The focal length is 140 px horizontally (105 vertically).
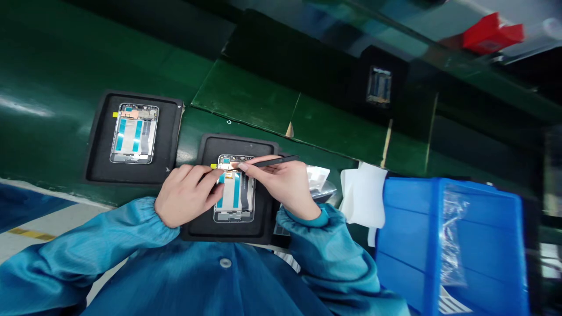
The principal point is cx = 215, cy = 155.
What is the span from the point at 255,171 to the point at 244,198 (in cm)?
8.7

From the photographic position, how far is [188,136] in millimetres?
319

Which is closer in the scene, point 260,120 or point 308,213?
point 308,213

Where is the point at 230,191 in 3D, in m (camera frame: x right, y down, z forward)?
(0.028, 0.090, 0.261)

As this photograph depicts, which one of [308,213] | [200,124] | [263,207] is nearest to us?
[308,213]

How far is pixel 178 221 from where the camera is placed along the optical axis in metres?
0.20

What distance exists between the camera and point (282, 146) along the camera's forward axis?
1.145 feet

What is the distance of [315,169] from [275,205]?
0.17 meters

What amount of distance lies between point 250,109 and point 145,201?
0.33 m

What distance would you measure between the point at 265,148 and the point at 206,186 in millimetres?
164

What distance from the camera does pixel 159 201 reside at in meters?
0.21

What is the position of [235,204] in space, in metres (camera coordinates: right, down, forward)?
(0.037, 0.123, 0.259)

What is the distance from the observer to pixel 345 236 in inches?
8.15

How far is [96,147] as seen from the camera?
27.1 cm

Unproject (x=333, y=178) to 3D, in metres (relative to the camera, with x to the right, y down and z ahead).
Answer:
(0.316, 0.086, 0.374)

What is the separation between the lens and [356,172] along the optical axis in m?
0.37

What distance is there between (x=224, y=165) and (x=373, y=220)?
0.47 metres

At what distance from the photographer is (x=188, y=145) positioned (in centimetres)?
31.8

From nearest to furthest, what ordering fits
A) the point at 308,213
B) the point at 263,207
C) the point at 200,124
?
1. the point at 308,213
2. the point at 263,207
3. the point at 200,124

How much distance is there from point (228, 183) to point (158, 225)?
0.454 feet

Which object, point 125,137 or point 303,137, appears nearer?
point 125,137

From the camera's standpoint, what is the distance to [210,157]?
10.58 inches
